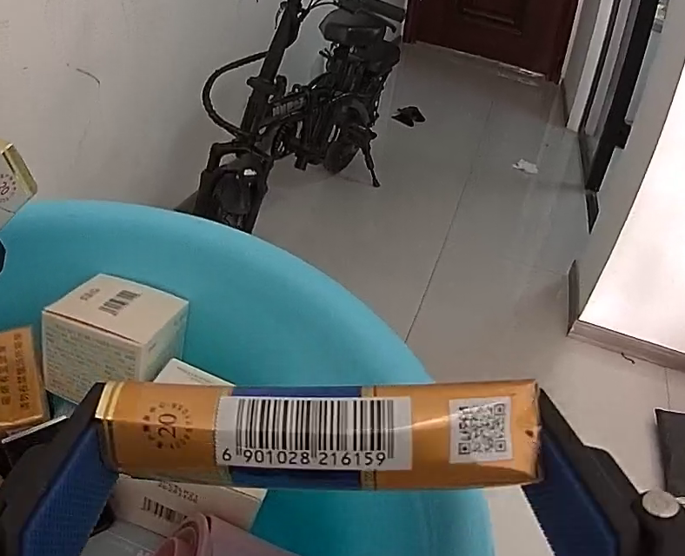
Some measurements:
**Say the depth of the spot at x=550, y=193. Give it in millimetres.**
2152 mm, roughly.

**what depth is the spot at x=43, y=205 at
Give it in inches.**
Maybe 9.2 in.

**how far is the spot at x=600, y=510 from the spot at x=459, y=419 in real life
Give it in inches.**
1.2 in or so.

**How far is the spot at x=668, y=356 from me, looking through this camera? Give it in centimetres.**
138.7 cm.

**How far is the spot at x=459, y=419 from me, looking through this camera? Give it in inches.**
That's 3.6 in.

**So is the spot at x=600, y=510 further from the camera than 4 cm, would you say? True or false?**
true

